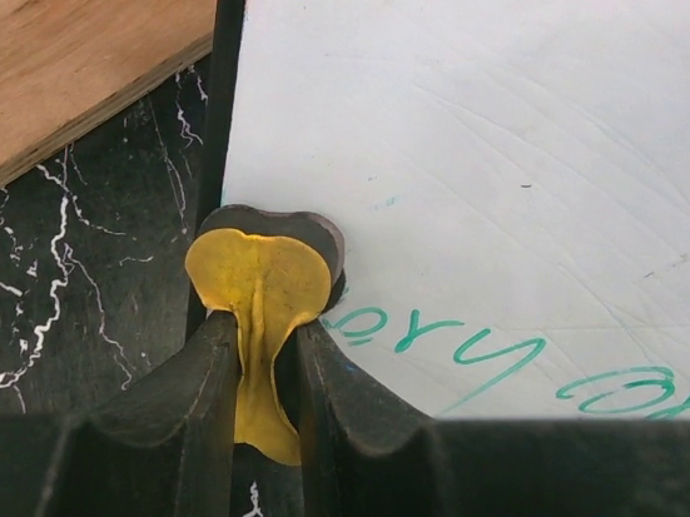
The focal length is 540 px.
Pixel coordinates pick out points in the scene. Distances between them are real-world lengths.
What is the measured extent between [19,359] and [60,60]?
12.3 cm

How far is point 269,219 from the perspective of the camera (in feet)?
0.41

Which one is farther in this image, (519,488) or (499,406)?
(499,406)

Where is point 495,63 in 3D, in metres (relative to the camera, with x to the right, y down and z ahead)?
(0.031, -0.040, 0.116)

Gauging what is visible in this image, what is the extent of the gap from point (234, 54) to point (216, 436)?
0.262 feet

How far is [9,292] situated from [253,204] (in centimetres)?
12.6

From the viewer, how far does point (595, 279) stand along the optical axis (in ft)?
0.47

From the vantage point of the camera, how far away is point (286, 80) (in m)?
0.12

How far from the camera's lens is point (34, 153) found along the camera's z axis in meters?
0.20

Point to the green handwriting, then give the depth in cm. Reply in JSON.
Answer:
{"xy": [504, 353], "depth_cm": 15.4}

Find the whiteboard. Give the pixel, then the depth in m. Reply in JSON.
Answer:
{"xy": [565, 139], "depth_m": 0.125}

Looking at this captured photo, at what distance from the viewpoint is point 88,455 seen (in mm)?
34

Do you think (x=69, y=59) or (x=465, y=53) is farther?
(x=69, y=59)

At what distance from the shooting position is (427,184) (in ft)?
0.43

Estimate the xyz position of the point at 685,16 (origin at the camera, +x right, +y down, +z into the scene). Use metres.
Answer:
(0.064, -0.046, 0.110)

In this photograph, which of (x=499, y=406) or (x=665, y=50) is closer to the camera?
(x=665, y=50)

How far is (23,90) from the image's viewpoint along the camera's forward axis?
0.20m

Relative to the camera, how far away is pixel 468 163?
0.418 ft

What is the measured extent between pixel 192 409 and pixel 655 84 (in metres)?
0.11
